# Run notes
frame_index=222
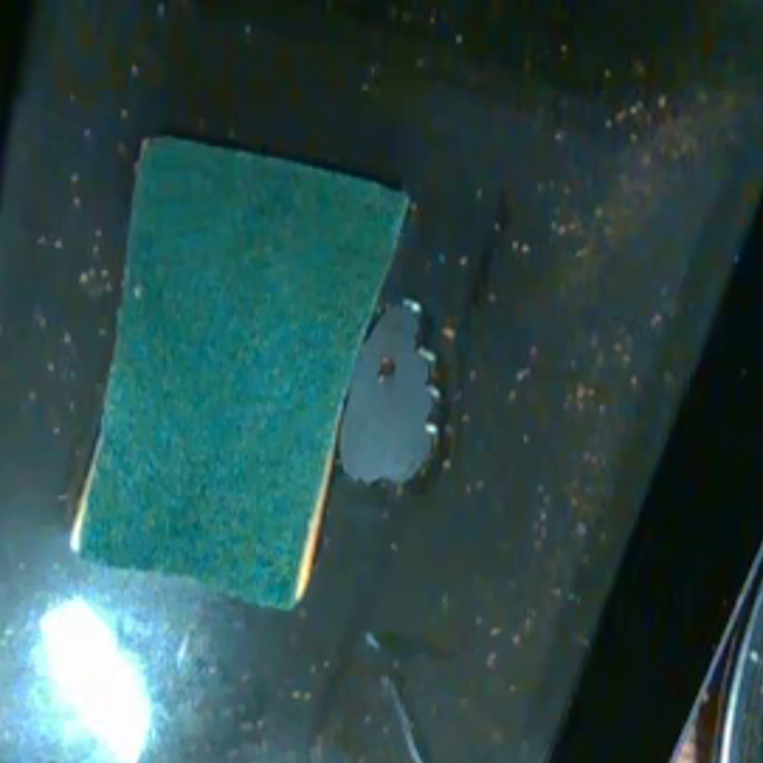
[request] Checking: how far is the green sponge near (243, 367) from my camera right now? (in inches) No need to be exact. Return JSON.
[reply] {"value_in": 7}
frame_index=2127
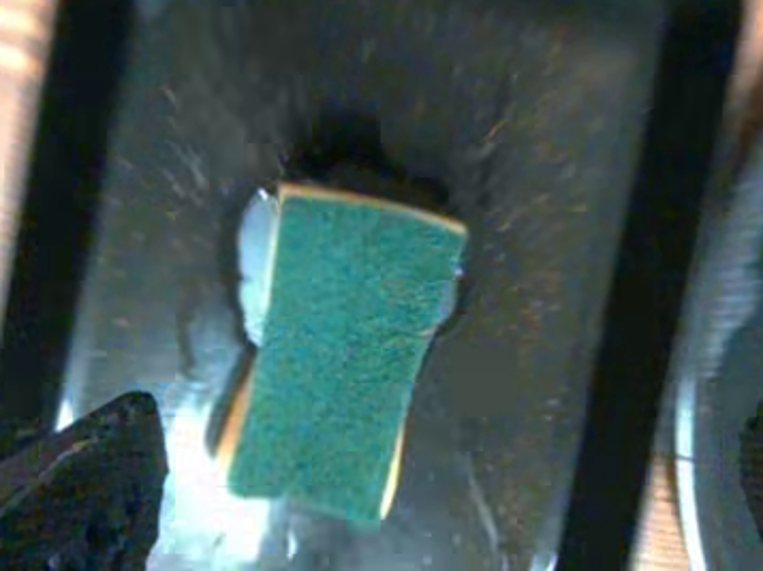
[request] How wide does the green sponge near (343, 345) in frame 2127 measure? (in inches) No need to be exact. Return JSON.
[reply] {"value_in": 2}
